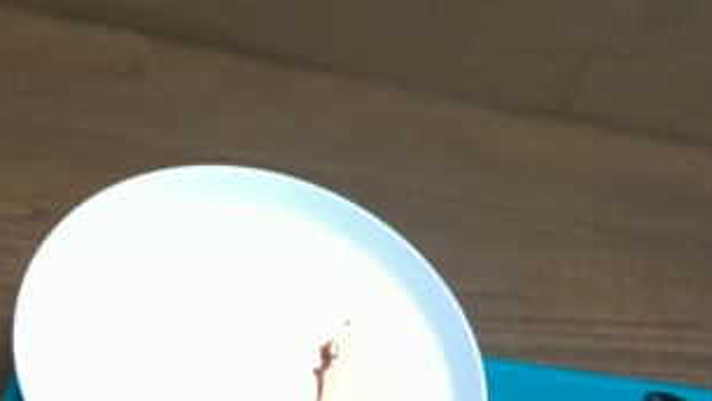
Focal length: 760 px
**Question:** what's the real distance point column 122, row 40 to point column 260, row 229
**Answer:** Best guess: 283 millimeters.

**Question:** Compare point column 288, row 197 with point column 510, row 54: which one is closer to the camera?
**Answer:** Point column 288, row 197 is nearer.

**Question:** Range to point column 701, row 210?
**Answer:** It's roughly 586 millimeters from the lens.

